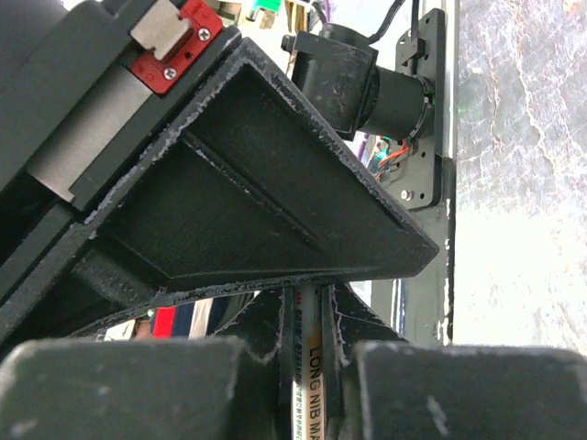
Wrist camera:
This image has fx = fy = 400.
How far is point [319, 233] from where the picture was taken?
Options: 0.020m | 0.109m | 0.035m | 0.061m
0.109m
the depth at point [38, 176]?
Options: 0.148m | 0.082m | 0.269m | 0.489m
0.082m
Of the two, point [545, 34] and point [219, 248], which one is farther back?
Options: point [545, 34] | point [219, 248]
point [545, 34]
